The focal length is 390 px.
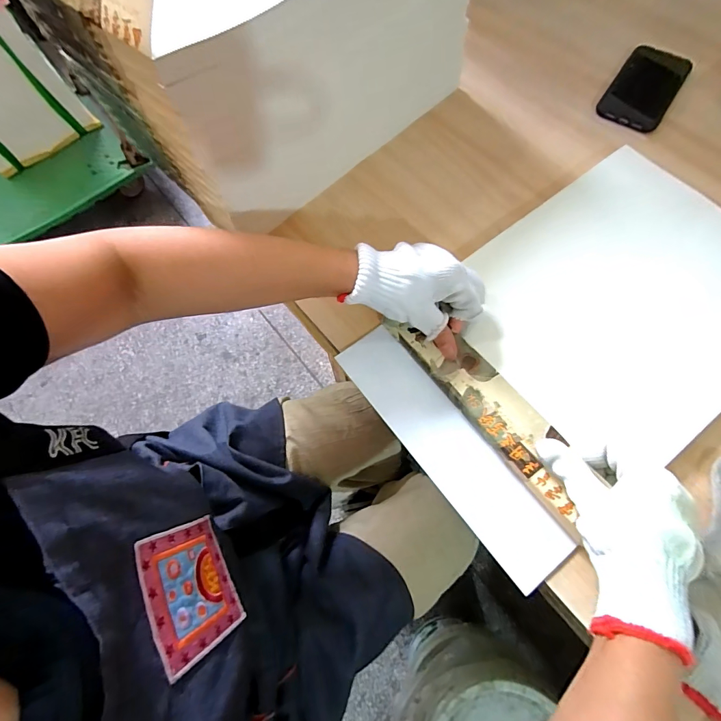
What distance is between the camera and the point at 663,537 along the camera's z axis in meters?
0.26

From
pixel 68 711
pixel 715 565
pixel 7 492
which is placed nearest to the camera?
pixel 68 711

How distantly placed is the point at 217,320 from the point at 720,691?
132.0 cm

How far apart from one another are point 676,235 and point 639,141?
167mm

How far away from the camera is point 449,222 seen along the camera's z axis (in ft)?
1.49

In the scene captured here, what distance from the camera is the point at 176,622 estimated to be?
24.7 centimetres

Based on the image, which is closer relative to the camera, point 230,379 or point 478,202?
point 478,202

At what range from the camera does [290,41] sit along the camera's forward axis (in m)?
0.32

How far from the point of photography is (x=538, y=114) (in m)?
0.52

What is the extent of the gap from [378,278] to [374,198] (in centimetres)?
18.5

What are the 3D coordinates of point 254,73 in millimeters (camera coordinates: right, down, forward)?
(-86, -232, 316)

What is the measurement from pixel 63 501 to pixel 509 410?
1.072 feet

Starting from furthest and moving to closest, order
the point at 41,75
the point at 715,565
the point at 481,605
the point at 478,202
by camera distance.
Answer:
the point at 41,75
the point at 481,605
the point at 478,202
the point at 715,565

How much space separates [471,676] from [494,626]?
444mm

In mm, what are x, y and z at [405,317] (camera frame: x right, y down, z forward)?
(41, -40, 356)

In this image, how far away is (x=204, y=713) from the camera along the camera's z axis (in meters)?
0.23

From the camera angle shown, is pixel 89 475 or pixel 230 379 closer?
pixel 89 475

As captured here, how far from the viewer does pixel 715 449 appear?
0.35m

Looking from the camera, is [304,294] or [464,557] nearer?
[304,294]

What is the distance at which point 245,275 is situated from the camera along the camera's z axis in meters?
0.33

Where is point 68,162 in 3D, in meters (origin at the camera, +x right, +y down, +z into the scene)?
(-1.051, -0.714, 1.407)

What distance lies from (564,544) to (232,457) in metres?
0.36

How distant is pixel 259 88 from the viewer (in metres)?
0.33
